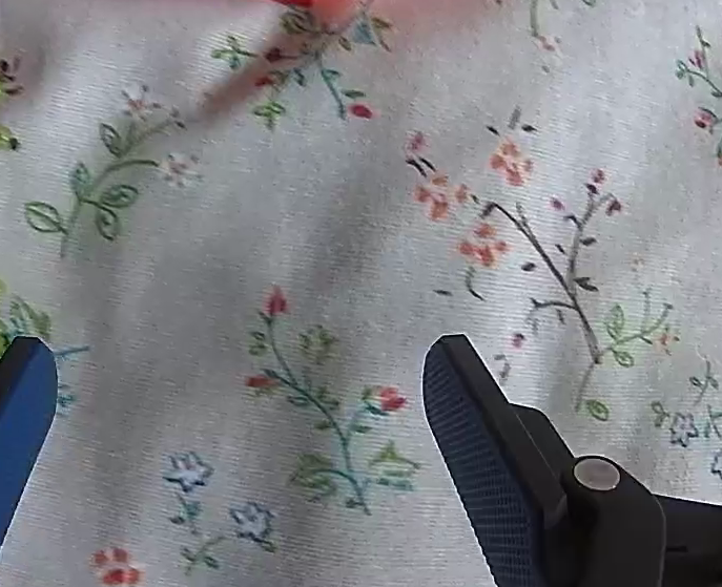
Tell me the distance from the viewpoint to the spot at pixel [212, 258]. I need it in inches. Close to 6.5 in.
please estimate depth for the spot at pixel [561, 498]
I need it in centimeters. The camera is 8.0 cm from the spot at pixel [561, 498].
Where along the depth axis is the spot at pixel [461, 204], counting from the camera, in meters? The depth is 0.171 m.
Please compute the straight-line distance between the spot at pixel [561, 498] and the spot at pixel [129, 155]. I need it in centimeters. Around 13.8 cm, point to point.
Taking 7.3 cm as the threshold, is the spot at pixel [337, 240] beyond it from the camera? Yes
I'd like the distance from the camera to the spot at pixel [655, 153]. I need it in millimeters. I'd say 183 mm.
